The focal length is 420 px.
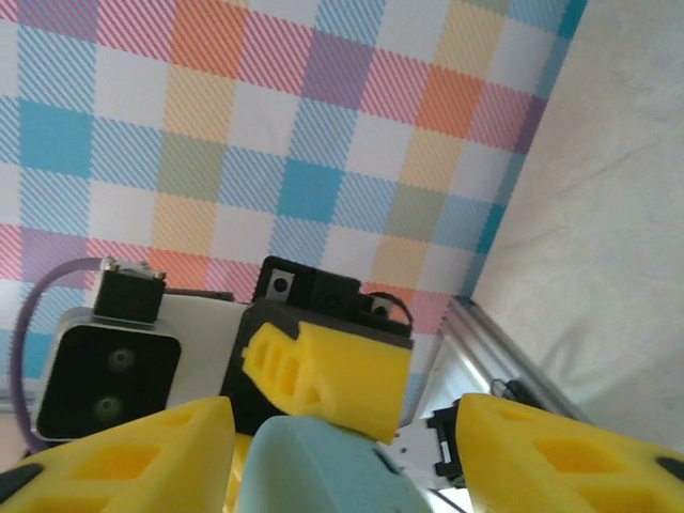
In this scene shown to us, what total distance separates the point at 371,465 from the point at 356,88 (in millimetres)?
584

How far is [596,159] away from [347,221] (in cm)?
34.3

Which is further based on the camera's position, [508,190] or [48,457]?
[508,190]

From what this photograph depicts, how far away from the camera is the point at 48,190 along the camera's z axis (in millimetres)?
577

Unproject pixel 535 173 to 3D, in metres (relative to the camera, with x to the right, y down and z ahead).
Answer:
(0.280, -0.119, 0.588)

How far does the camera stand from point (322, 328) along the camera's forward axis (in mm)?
120

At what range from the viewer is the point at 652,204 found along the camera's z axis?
0.414 meters

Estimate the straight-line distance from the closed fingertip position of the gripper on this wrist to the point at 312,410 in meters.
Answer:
0.012

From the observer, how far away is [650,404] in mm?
383

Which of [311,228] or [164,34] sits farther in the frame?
[311,228]

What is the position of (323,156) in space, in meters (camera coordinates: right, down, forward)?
(-0.020, -0.150, 0.621)

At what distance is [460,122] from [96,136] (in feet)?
1.704

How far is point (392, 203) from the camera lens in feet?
2.190

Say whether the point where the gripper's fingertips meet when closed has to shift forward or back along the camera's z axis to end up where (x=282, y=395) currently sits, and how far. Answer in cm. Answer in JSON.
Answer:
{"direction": "forward", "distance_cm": 2.3}

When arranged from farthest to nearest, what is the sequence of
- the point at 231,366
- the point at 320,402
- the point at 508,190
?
1. the point at 508,190
2. the point at 231,366
3. the point at 320,402

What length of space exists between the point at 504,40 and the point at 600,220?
31.1cm

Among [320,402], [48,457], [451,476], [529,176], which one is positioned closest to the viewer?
[48,457]

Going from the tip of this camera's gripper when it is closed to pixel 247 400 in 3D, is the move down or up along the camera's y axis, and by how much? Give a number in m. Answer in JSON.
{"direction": "down", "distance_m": 0.021}

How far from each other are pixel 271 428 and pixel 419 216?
61.7 centimetres

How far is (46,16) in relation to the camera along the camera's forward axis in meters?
0.505

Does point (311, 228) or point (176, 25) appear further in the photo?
point (311, 228)

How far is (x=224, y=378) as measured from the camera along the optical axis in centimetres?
16.9

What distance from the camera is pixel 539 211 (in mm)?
571

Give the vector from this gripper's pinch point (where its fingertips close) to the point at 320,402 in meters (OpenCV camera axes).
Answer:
(-0.006, 0.000, 0.008)

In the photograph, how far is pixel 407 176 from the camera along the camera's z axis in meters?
0.656

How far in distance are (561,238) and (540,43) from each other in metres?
0.309

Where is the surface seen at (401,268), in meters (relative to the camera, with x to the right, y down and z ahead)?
(0.109, 0.018, 0.714)
